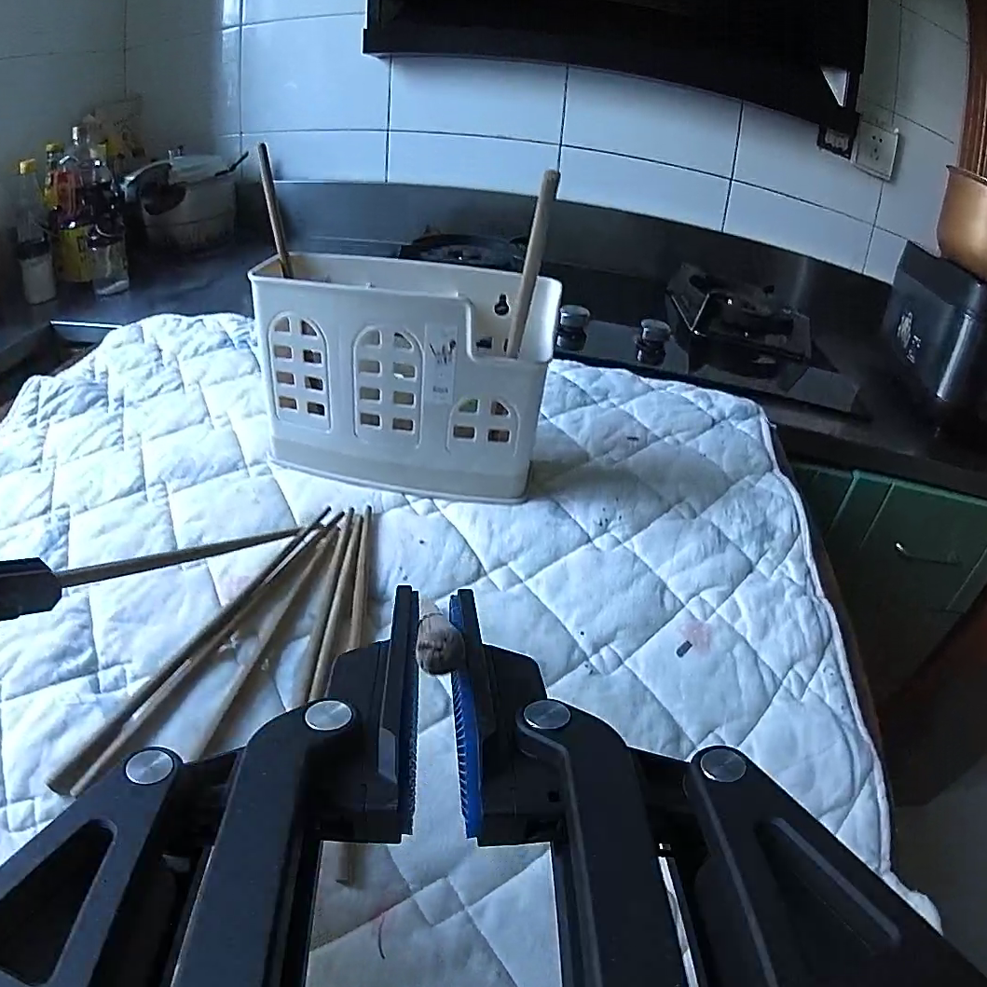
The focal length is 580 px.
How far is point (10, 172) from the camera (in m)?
0.775
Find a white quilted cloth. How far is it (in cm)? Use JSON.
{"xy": [658, 532], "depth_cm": 36.9}
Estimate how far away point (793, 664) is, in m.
0.272
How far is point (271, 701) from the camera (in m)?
0.255
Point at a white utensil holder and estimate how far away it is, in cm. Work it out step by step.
Position in the image: (393, 385)
Edges: (264, 357), (542, 393)
Apparent size = √((542 - 264)² + (393 - 357)²) = 280 px
Real size ≈ 18.2 cm
Distance = focal length · real size / apparent size = 580 · 18.2 / 280 = 37.7 cm
